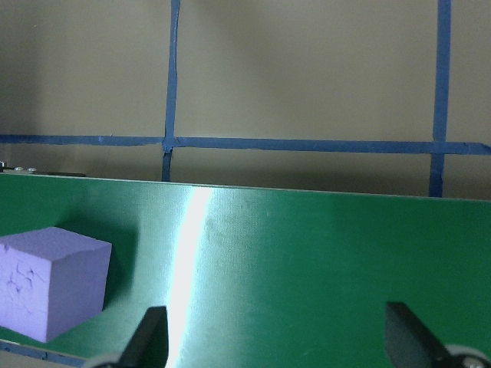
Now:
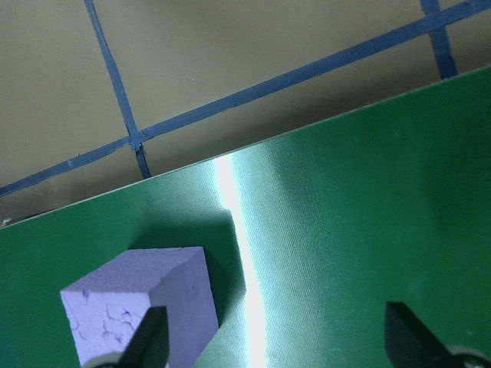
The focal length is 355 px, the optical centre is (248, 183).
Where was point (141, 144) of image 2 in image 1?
[172, 148]
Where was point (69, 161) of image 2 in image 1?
[100, 137]
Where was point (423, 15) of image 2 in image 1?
[432, 140]
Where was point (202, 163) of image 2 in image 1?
[230, 188]
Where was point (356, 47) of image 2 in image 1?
[375, 142]
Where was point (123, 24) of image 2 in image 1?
[196, 47]
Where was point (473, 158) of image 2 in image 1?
[435, 261]
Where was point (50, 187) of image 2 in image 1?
[72, 152]
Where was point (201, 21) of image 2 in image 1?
[262, 73]
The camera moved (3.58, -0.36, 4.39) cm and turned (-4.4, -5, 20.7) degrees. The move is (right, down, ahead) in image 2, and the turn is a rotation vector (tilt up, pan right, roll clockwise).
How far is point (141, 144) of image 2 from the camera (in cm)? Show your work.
Match in image 1: (172, 148)
Lens distortion: small
With the camera's turn undone = (172, 148) rotated by (4.4, 5, -20.7) degrees = (191, 145)
Disparity in x = 191 - 141 = 50 px
Pixels from centre = 191 - 248 = -57 px
Depth = (focal length * move right - pixels from centre * move ahead) / disparity = (355 * 3.58 - (-57) * 4.39) / 50 = (1270.9 - (-250.23)) / 50 = 1521.13 / 50 = 30.4 cm
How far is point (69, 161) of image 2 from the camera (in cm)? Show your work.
Match in image 1: (100, 137)
Lens distortion: small
With the camera's turn undone = (100, 137) rotated by (4.4, 5, -20.7) degrees = (122, 160)
Disparity in x = 122 - 69 = 53 px
Pixels from centre = 122 - 248 = -126 px
Depth = (focal length * move right - pixels from centre * move ahead) / disparity = (355 * 3.58 - (-126) * 4.39) / 53 = (1270.9 - (-553.14)) / 53 = 1824.04 / 53 = 34.4 cm
